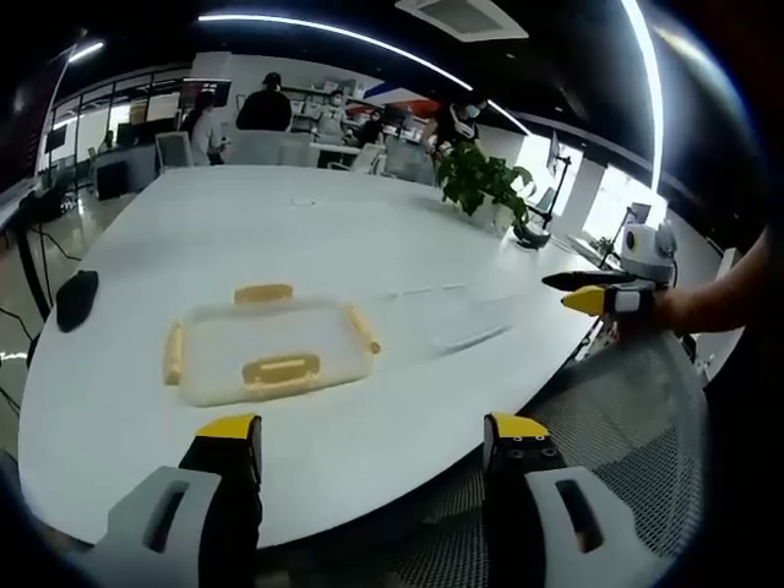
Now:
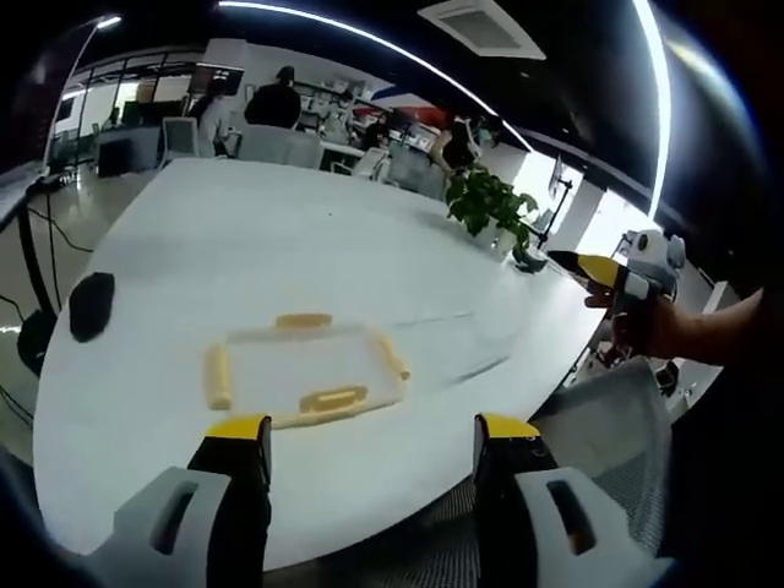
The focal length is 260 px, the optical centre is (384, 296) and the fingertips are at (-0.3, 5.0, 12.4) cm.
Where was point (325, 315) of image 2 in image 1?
[286, 286]
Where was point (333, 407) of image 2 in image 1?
[283, 379]
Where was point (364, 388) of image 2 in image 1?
[316, 358]
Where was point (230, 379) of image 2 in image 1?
[184, 353]
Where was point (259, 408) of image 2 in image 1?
[208, 382]
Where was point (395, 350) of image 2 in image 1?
[363, 322]
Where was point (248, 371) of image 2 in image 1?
[204, 346]
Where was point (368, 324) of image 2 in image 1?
[341, 297]
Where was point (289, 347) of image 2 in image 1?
[250, 323]
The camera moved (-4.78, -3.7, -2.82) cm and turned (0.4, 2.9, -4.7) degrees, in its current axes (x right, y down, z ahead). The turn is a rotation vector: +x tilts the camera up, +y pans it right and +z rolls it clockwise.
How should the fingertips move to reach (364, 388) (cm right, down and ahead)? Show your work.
Same point in image 1: (316, 358)
Lens distortion: small
Corrected for the turn = (316, 358) rotated by (-0.4, -2.9, 4.7) degrees = (297, 354)
Shift in x = 297 - 364 = -67 px
Pixels from centre = 297 - 384 = -87 px
Depth = (focal length * move right - pixels from centre * move ahead) / shift = (260 * (-4.78) - (-87) * (-2.82)) / (-67) = (-1242.8 - 245.34) / (-67) = -1488.14 / (-67) = 22.2 cm
Right of the camera ≈ -1.8 cm
Down from the camera ≈ 8.2 cm
Offset = (right, down, depth) - fingertips = (-1.8, 8.2, 22.2) - (-0.3, 5.0, 12.4) = (-1.5, 3.2, 9.8) cm
Between the fingers? no
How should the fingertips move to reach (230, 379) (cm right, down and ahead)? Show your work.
Same point in image 1: (184, 353)
Lens distortion: too large to triangulate
Depth by eye ≈ 19.8 cm
Right of the camera ≈ -13.9 cm
Down from the camera ≈ 7.5 cm
Offset = (right, down, depth) - fingertips = (-13.9, 7.5, 19.8) - (-0.3, 5.0, 12.4) = (-13.6, 2.5, 7.4) cm
Between the fingers? no
